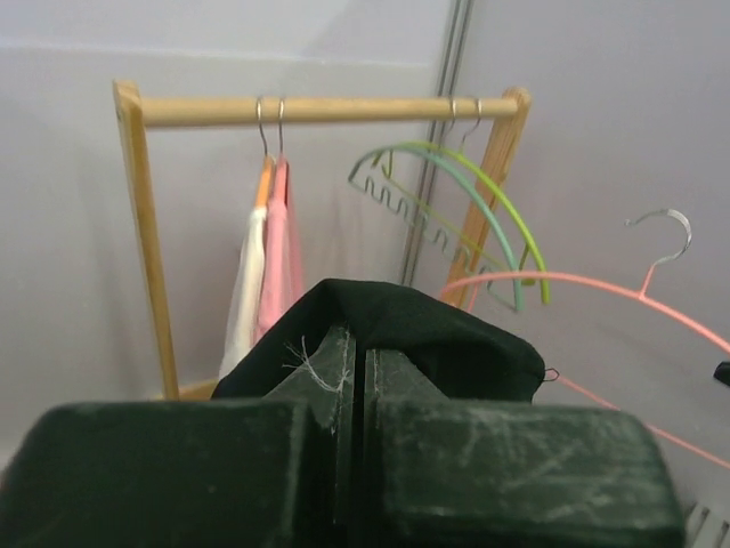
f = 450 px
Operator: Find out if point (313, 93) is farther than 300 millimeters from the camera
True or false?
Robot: true
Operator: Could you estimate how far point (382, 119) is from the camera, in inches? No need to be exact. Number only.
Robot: 21
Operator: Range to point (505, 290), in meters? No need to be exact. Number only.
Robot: 0.96
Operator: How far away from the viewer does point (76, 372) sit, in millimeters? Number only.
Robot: 706
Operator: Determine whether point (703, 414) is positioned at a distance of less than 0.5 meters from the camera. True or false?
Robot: false
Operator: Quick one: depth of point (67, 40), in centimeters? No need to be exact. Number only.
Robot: 51
